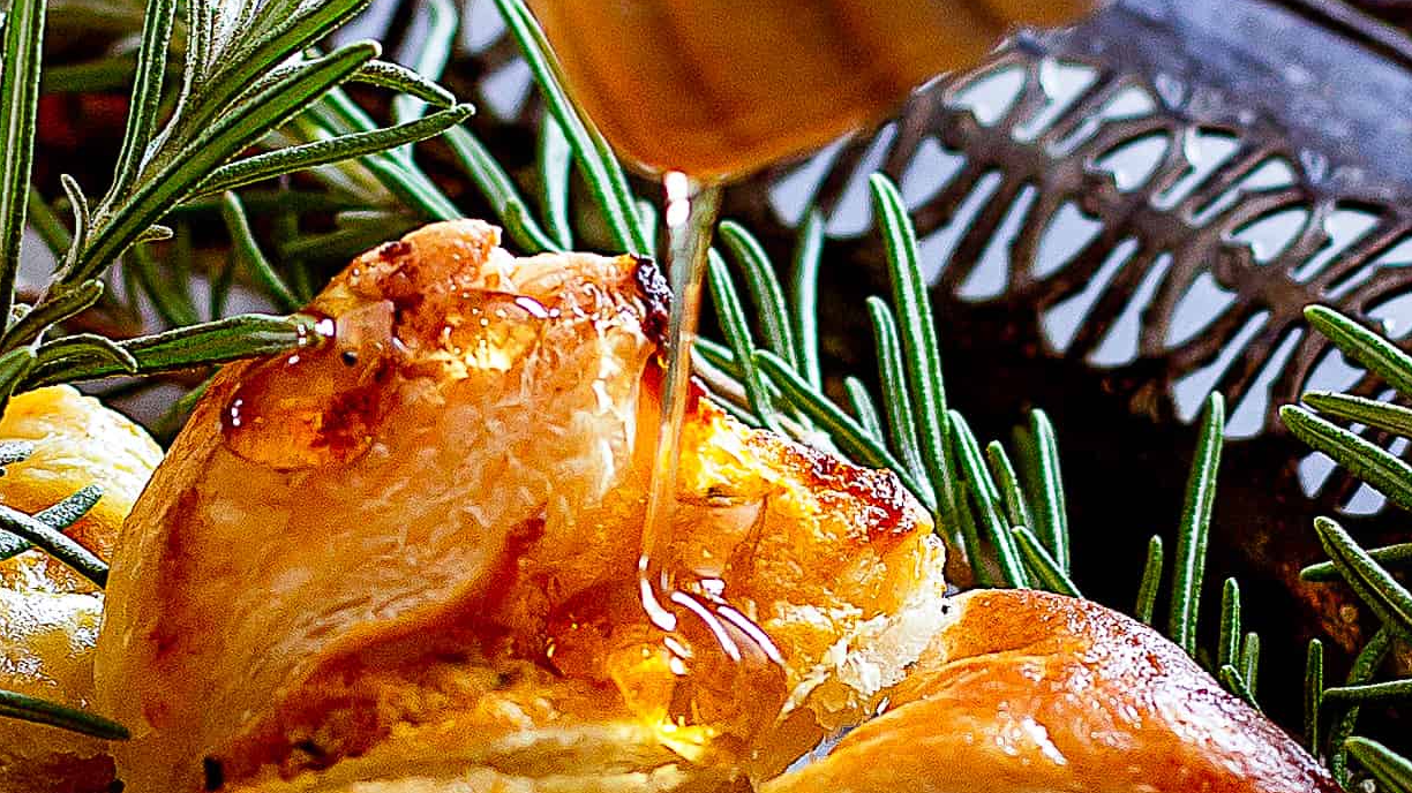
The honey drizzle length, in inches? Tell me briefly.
It comes to about 1.2 inches.

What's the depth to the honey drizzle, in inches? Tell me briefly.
17.0 inches or so.

